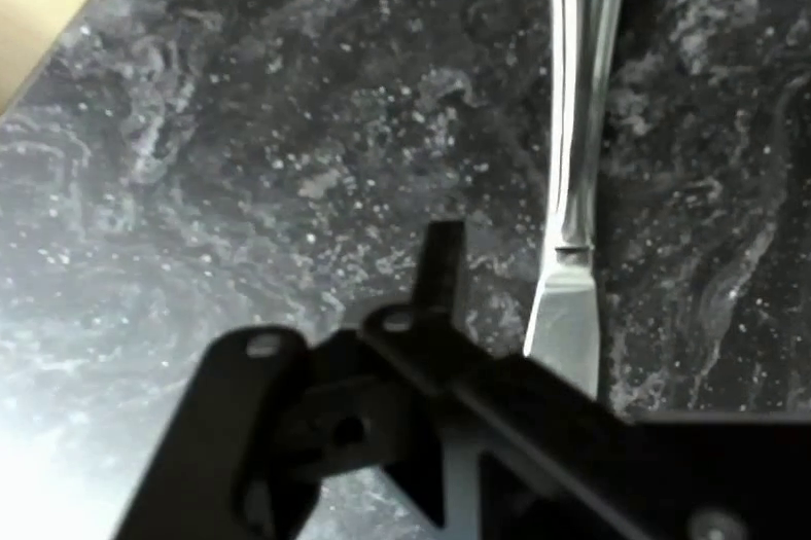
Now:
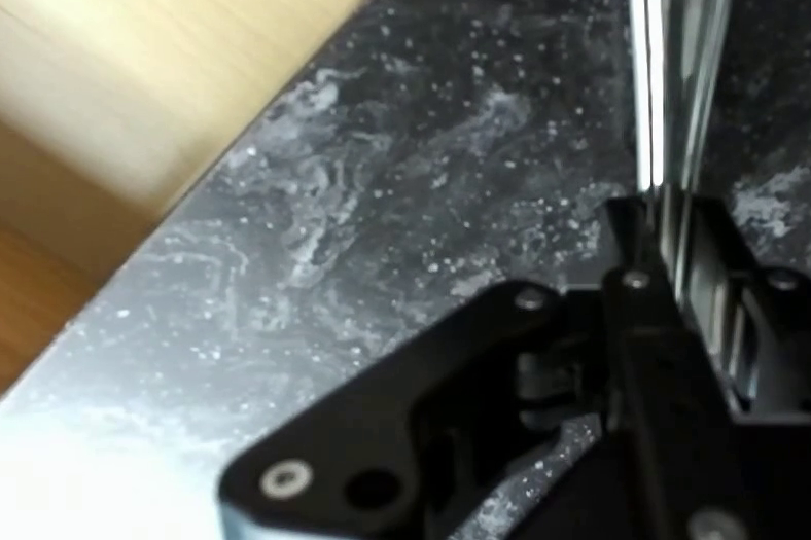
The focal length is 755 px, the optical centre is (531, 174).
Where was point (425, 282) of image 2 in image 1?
[271, 181]
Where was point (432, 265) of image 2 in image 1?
[276, 162]
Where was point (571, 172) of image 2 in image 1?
[410, 57]
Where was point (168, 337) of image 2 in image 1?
[16, 238]
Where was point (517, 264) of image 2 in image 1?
[364, 162]
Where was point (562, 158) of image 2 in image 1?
[399, 41]
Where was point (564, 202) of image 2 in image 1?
[406, 91]
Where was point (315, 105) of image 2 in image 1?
out of view
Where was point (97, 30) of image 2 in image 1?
[52, 11]
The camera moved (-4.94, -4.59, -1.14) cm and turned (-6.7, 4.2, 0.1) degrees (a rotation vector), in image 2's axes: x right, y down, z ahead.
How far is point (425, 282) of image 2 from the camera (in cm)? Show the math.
Same point in image 1: (271, 181)
Lens distortion: small
With the camera's turn undone = (271, 181) rotated by (6.7, -4.2, -0.1) degrees = (206, 92)
Shift in x = 206 − 425 = -219 px
Pixels from centre = 206 − 531 = -325 px
Depth = (focal length × move right − pixels from centre × move ahead) ÷ shift = (755 × (-4.94) − (-325) × (-1.14)) ÷ (-219) = (-3729.7 − 370.5) ÷ (-219) = -4100.2 ÷ (-219) = 18.7 cm
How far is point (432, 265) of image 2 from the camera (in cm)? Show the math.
Same point in image 1: (276, 162)
Lens distortion: small
With the camera's turn undone = (276, 162) rotated by (6.7, -4.2, -0.1) degrees = (210, 72)
Shift in x = 210 − 432 = -222 px
Pixels from centre = 210 − 531 = -321 px
Depth = (focal length × move right − pixels from centre × move ahead) ÷ shift = (755 × (-4.94) − (-321) × (-1.14)) ÷ (-222) = (-3729.7 − 365.94) ÷ (-222) = -4095.64 ÷ (-222) = 18.4 cm
